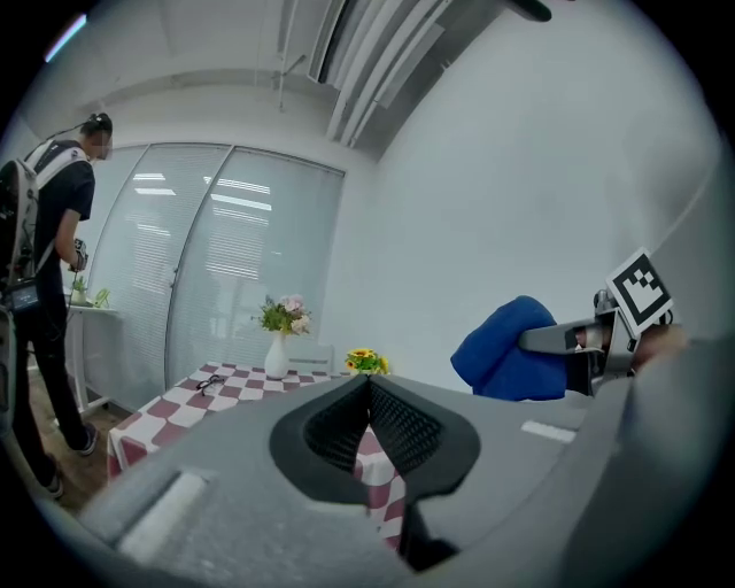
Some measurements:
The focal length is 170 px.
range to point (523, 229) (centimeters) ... 35.1
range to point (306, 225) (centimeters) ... 128.7
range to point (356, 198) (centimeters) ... 148.1
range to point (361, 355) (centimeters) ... 70.5
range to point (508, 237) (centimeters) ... 39.2
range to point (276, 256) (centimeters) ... 116.2
